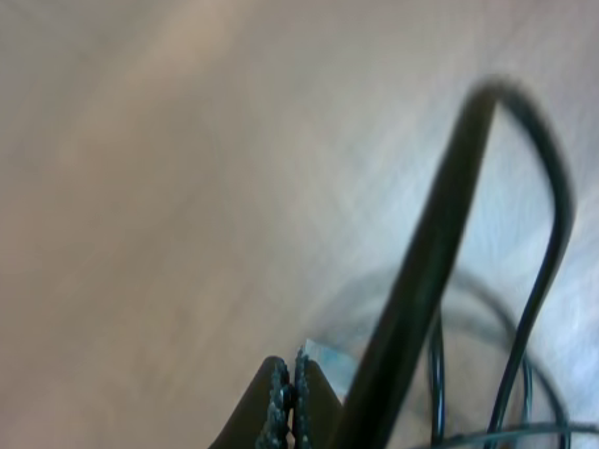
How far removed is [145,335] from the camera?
0.350 meters

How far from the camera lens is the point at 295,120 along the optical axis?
1.112ft

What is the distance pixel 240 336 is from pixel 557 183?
237 mm

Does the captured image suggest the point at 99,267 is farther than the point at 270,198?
Yes

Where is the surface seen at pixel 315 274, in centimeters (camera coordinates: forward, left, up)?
(30.7, -1.1, -3.6)

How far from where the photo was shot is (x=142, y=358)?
0.346 metres

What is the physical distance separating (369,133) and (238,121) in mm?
113

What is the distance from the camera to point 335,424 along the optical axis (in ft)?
0.209

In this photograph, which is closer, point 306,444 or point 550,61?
point 306,444

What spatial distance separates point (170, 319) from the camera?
1.129ft

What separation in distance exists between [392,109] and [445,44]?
0.194ft

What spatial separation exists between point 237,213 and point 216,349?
0.347 feet

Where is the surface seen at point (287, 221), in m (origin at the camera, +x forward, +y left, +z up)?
(0.324, 0.009, 0.002)

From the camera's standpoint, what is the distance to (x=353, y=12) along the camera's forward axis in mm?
340

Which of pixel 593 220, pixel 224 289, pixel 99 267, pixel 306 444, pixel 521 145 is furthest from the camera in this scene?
pixel 99 267

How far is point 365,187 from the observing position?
1.007ft

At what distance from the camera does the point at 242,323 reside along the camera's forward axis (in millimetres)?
320

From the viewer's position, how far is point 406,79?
31.2cm

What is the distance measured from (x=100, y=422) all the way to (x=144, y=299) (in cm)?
10.6

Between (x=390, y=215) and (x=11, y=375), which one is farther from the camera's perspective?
(x=11, y=375)

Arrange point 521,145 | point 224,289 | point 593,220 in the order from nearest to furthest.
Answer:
point 593,220 < point 521,145 < point 224,289

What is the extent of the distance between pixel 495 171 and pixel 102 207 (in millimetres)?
333

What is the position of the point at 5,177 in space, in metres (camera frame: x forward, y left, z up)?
(0.437, 0.303, 0.049)
